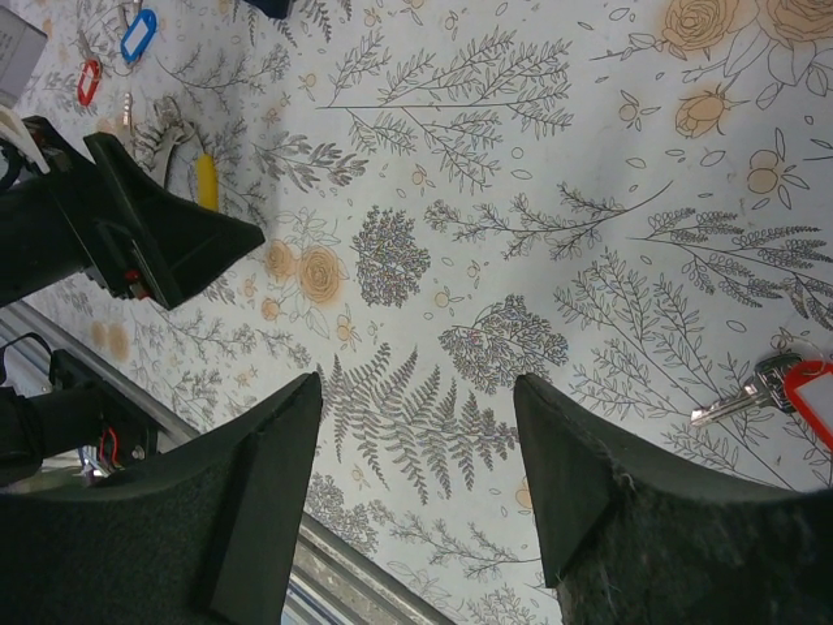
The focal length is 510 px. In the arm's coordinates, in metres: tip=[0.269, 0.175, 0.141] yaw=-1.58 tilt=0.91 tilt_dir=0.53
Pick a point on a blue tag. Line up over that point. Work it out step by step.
Blue tag: at (139, 33)
Where the gripper would land: (566, 324)
Gap right in the picture ≈ -0.359 m
Gap up in the picture ≈ 0.218 m
Picture right, in the arm's axes = (cos(yaw), sin(yaw)) = (cos(-1.58), sin(-1.58)) = (-0.009, -1.000)
Picture up, in the arm's axes = (-sin(yaw), cos(yaw)) = (1.000, -0.009)
Move = gap right × picture right + gap up × picture up = -0.359 × (-0.009, -1.000) + 0.218 × (1.000, -0.009) = (0.221, 0.357) m
Goal = tip + move = (0.269, 0.175) + (0.221, 0.357) = (0.490, 0.532) m
Length of the move = √(0.221² + 0.357²) = 0.420 m
Lined up before the move (within 0.02 m)? 0.420 ≥ 0.02, so no
